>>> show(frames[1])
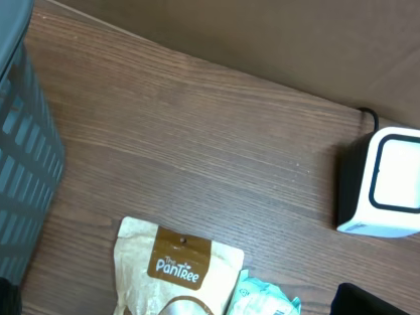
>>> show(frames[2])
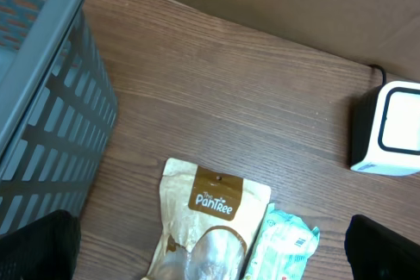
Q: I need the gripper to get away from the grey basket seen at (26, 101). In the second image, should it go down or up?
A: down
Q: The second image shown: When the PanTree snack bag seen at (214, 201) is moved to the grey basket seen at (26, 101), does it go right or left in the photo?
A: left
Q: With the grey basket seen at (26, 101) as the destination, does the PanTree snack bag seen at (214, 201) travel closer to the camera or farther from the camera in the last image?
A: closer
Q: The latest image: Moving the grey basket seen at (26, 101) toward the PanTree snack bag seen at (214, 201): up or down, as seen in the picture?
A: down
